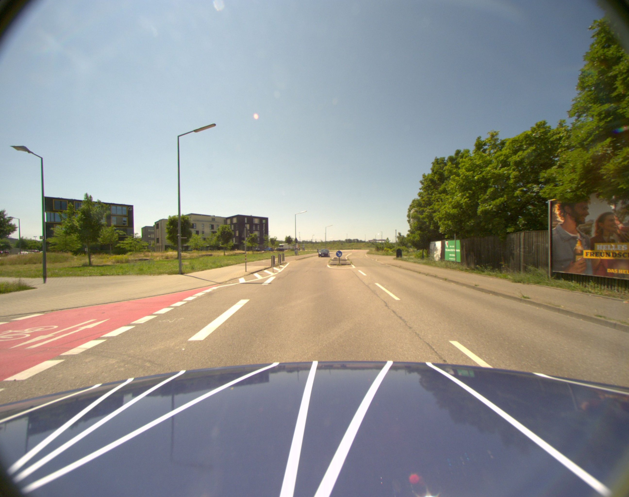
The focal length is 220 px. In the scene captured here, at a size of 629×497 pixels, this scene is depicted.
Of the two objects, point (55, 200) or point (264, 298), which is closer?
point (264, 298)

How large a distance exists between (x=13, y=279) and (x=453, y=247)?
92.5 feet

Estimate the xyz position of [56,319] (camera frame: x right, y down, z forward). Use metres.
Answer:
(-6.81, 1.79, 5.80)

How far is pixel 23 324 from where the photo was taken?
18.5 feet

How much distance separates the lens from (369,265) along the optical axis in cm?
1933

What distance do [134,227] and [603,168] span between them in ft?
308

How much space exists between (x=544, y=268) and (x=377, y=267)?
32.6ft

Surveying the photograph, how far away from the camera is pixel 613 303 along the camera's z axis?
5.69 meters

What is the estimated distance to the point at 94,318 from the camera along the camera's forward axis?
573 cm

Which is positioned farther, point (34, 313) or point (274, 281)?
point (274, 281)

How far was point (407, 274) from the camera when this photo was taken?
43.8 ft

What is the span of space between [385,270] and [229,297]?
1131cm

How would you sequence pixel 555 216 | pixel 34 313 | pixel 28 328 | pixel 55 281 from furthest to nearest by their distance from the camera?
pixel 55 281, pixel 555 216, pixel 34 313, pixel 28 328

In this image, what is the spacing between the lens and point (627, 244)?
5979 millimetres

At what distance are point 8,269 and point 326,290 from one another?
28767 mm

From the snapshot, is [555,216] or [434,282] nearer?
[555,216]

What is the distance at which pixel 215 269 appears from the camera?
1680cm

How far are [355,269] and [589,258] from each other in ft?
35.6

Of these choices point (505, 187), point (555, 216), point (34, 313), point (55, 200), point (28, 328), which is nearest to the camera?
point (28, 328)

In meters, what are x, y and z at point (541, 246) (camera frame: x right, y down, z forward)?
(8.73, -0.15, 8.55)

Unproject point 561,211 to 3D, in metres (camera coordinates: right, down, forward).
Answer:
(8.55, -1.36, 7.68)

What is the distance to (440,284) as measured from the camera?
32.1 feet

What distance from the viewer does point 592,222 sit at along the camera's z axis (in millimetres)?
6771
